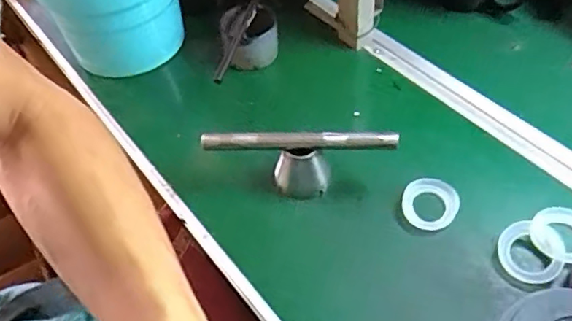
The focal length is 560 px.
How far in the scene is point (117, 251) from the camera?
1.008ft

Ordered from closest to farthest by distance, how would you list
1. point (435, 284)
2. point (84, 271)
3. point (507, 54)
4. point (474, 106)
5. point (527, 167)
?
point (84, 271) → point (435, 284) → point (527, 167) → point (474, 106) → point (507, 54)

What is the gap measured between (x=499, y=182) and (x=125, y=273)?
1.408 feet

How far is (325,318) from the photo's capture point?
518mm

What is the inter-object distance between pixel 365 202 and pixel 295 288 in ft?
0.407

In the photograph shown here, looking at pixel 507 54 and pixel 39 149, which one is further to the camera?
pixel 507 54

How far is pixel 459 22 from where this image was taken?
31.76 inches

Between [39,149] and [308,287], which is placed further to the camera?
[308,287]

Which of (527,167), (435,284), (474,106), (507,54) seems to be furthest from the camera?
(507,54)

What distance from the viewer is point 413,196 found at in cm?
59.2

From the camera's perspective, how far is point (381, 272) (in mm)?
542

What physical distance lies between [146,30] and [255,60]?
0.542ft

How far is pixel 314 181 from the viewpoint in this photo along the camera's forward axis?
613 millimetres

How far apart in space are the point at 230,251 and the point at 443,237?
0.213 meters

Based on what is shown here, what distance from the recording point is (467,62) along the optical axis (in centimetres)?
85.4

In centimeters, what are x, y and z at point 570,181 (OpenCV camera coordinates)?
(32.3, 2.3, 63.5)

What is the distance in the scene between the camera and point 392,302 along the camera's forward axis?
0.522 meters

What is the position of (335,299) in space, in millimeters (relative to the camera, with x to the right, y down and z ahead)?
(46, 128, 529)

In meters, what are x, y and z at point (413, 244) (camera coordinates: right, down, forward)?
(0.126, 0.082, 0.560)

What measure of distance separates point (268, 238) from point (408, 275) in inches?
5.62

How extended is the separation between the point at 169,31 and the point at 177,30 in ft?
0.045

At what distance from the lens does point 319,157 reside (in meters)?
0.600
